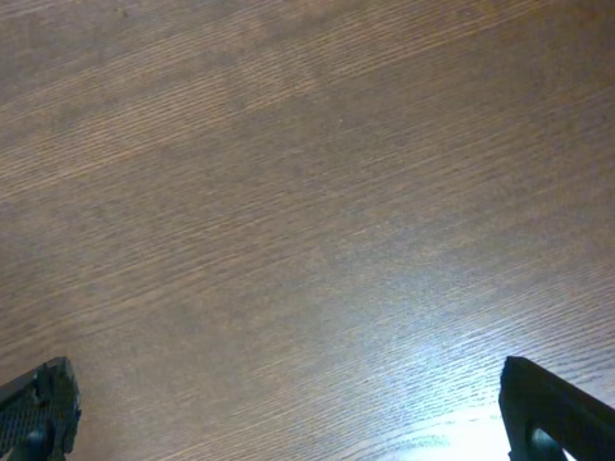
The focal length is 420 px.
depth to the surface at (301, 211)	0.29 meters
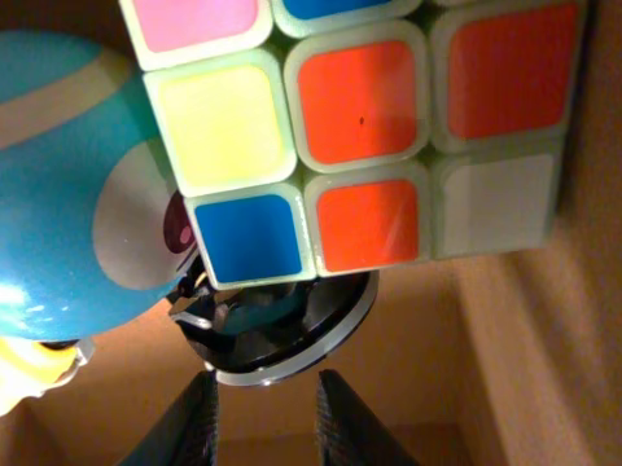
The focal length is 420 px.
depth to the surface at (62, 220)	0.06 meters
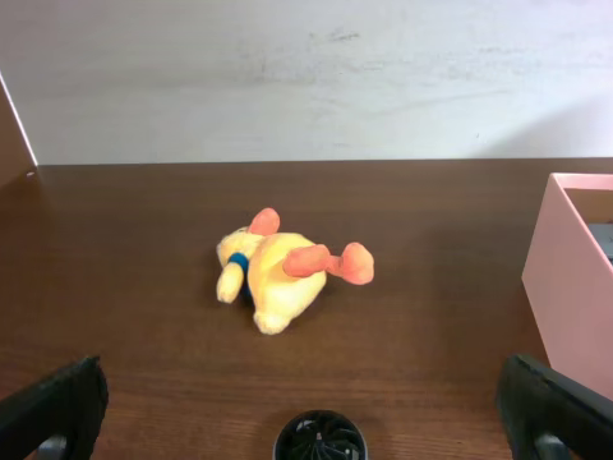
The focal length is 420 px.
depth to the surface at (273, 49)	0.55 meters
